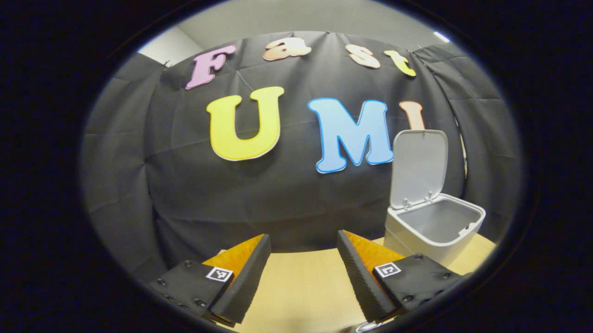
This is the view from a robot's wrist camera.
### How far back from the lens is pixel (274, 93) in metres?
Pixel (274, 93) sits about 0.562 m away.

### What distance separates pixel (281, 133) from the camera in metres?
I'd estimate 0.579 m.

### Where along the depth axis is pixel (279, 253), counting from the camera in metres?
0.589 m from the camera.

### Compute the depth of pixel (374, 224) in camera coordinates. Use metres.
I'd say 0.635 m.

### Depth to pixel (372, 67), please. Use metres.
Maybe 0.564 m.

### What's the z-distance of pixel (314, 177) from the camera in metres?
0.593 m, roughly.

